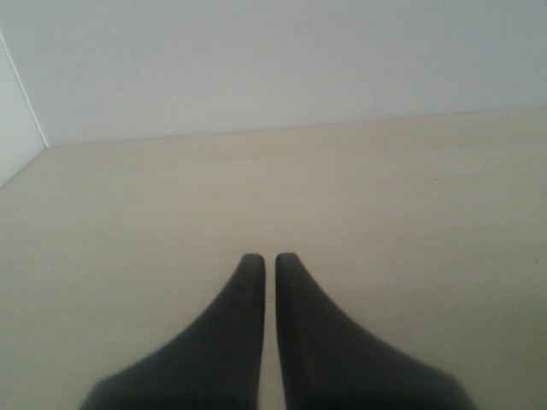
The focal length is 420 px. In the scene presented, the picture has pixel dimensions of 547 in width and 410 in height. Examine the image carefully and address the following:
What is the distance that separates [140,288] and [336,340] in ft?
1.18

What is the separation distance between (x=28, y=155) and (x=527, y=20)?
753 mm

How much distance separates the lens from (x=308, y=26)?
0.58 meters

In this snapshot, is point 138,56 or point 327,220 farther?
point 138,56

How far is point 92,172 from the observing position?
0.62 meters

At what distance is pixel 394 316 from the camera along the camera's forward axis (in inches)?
13.44

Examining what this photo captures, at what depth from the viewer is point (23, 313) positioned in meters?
0.38

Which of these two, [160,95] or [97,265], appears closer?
[97,265]

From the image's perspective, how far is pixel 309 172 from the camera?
1.824 feet

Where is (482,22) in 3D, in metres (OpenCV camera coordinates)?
(0.285, -0.222, 0.576)

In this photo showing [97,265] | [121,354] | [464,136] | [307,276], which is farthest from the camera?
[464,136]

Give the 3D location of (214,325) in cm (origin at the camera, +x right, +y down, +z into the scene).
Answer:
(-1.1, 2.6, 7.7)

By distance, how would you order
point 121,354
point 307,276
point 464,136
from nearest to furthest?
point 307,276, point 121,354, point 464,136

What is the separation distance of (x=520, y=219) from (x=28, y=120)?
2.258ft

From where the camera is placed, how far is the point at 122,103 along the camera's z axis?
661 millimetres

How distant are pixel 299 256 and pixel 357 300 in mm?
77

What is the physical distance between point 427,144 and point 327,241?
257 mm

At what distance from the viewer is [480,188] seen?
48.8cm

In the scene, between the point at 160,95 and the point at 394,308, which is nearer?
the point at 394,308

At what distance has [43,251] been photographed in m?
0.46

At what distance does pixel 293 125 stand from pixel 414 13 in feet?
0.77

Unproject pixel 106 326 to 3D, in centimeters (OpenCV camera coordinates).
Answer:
(-14.0, 11.9, 36.0)

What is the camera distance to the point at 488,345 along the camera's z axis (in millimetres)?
311
